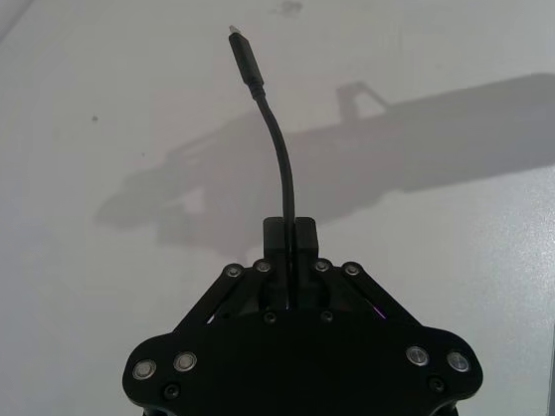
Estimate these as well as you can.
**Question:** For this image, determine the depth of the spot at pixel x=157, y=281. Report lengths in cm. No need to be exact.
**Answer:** Around 25 cm.

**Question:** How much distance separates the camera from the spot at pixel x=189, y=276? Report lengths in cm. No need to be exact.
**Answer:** Around 25 cm.

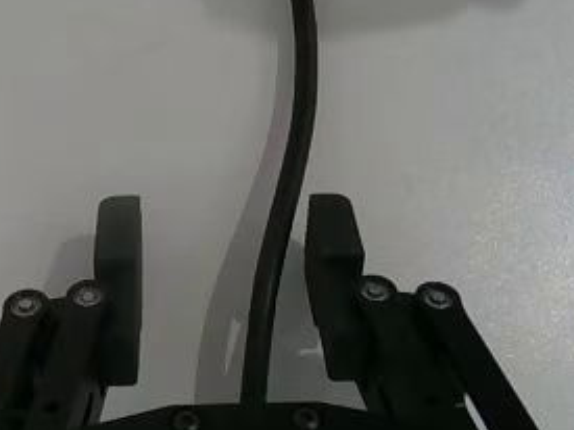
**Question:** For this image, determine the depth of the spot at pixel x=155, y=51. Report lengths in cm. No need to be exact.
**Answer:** Around 20 cm.

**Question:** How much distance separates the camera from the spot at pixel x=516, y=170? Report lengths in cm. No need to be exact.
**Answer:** Around 20 cm.

